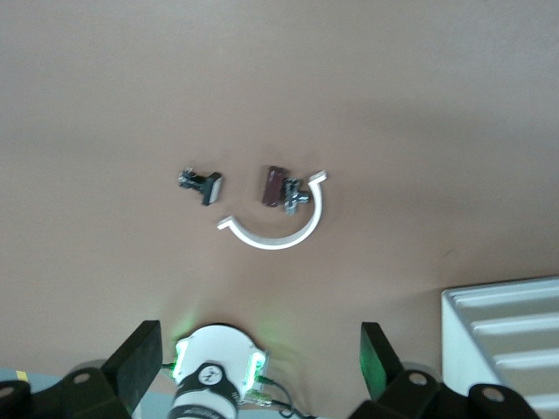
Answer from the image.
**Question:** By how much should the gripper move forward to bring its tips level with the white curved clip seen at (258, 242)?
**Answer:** 42.4cm

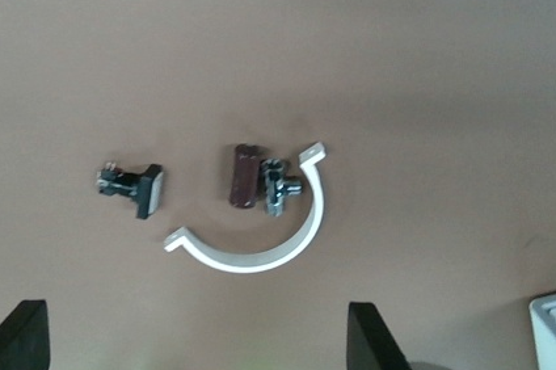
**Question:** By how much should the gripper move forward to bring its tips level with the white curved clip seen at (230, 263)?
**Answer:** 38.9cm

